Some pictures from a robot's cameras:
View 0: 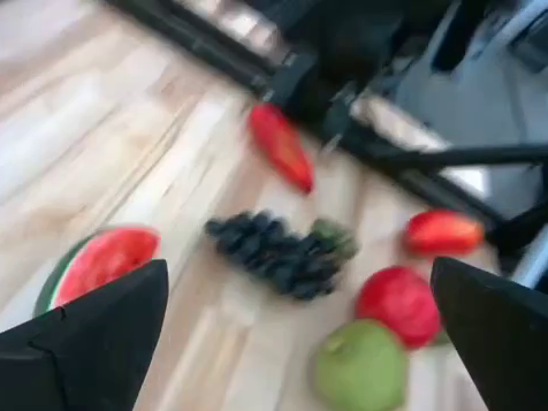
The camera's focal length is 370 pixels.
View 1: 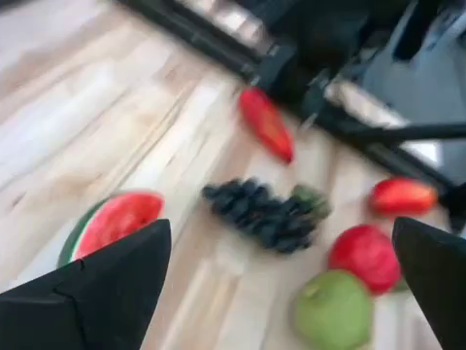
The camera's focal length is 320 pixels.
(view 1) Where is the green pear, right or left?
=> right
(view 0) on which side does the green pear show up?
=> right
